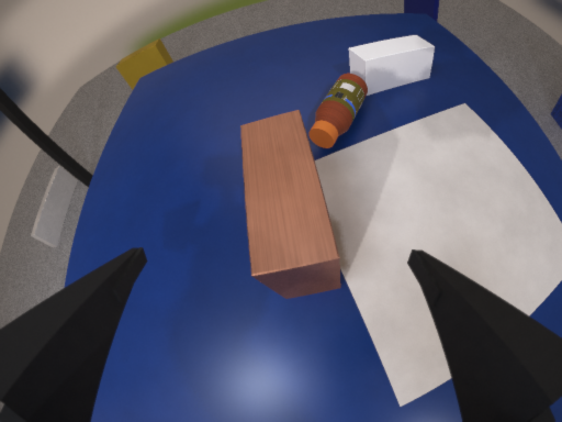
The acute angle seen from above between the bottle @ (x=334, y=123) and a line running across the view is 60 deg.
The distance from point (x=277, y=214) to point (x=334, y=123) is 15.5 centimetres.
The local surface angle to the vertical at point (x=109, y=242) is 90 deg.
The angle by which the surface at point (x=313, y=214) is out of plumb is 90 deg.
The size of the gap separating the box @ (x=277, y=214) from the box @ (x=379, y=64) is 15.2 centimetres.
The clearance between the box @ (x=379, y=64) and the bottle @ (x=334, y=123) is 1.3 centimetres.
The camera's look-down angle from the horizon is 60 deg.
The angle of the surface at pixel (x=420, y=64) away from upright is 0 deg.
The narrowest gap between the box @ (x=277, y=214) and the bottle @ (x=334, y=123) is 3.6 centimetres.
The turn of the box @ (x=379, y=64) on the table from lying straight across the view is 19 deg.
